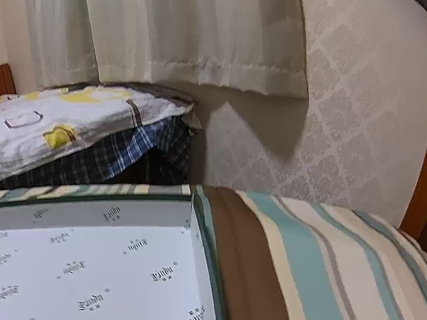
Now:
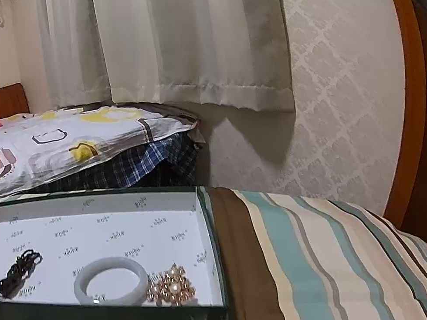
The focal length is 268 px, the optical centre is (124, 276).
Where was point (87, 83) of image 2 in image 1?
[73, 61]
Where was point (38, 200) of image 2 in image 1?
out of view
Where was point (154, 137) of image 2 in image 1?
[143, 121]
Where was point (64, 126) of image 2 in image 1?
[41, 108]
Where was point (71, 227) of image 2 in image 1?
[16, 249]
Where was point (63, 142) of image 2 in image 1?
[37, 126]
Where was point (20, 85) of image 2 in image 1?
[7, 66]
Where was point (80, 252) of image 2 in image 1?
[20, 295]
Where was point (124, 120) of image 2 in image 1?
[109, 101]
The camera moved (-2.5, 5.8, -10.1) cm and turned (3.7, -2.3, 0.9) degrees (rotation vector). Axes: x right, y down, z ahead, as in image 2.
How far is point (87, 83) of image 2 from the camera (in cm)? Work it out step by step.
Same point in image 1: (73, 61)
Lens distortion: too large to triangulate
Depth by eye ~ 107.8 cm
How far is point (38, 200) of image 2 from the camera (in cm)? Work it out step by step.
Same point in image 1: out of view, so can't triangulate
Depth by eye ~ 37.2 cm
